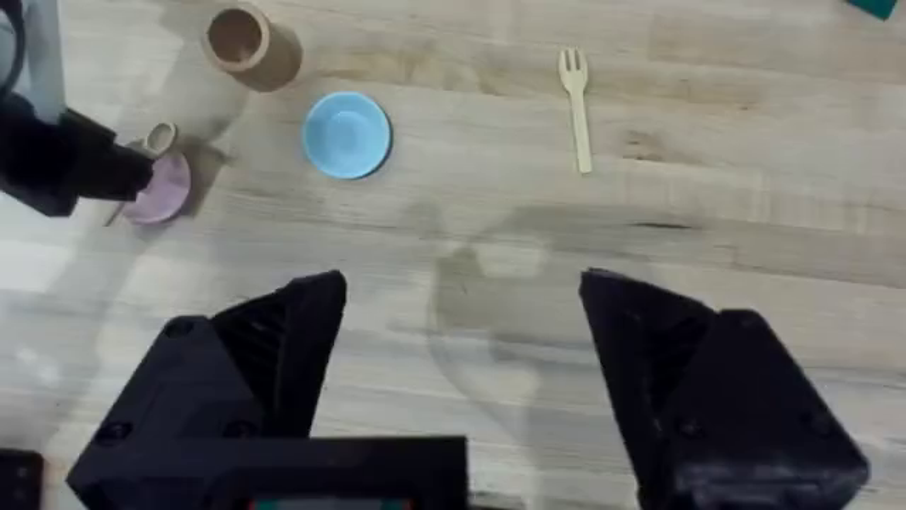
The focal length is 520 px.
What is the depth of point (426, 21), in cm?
47.9
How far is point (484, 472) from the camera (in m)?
0.49
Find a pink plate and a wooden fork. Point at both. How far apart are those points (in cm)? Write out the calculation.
Pink plate: at (159, 203), depth ≈ 47.7 cm
Wooden fork: at (574, 64), depth ≈ 47.6 cm
Difference across the image ≈ 40.3 cm
Depth difference = 47.7 - 47.6 = 0.1 cm
Distance = sqrt(difference across the image^2 + depth difference^2) = sqrt(40.3^2 + 0.1^2) = 40.3 cm
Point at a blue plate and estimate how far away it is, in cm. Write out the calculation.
Position in the image: (347, 125)
Opposite edges: (302, 135), (390, 135)
Span in pixels = 390 - 302 = 88 px
Physical span ≈ 8.0 cm
Distance from the camera = focal length * physical span / span in pixels = 520 * 8.0 / 88 = 47.3 cm
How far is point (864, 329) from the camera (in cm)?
48.1
